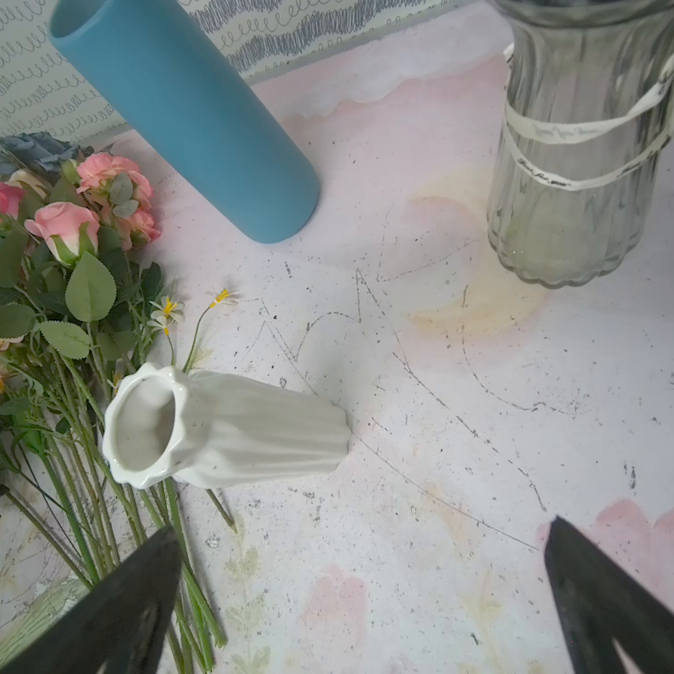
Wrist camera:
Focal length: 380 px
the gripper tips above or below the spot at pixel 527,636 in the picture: Above
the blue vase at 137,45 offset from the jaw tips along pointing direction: 8 inches
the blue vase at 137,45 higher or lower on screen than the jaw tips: Higher
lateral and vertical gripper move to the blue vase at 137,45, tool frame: Left 5 inches / up 5 inches
